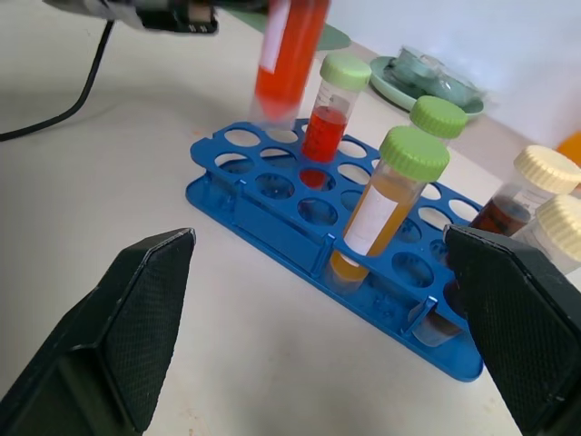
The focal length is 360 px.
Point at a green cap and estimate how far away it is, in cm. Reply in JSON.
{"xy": [414, 153], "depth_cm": 17.0}
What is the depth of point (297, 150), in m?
0.29
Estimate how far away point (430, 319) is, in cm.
21.3
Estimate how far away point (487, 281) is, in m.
0.08
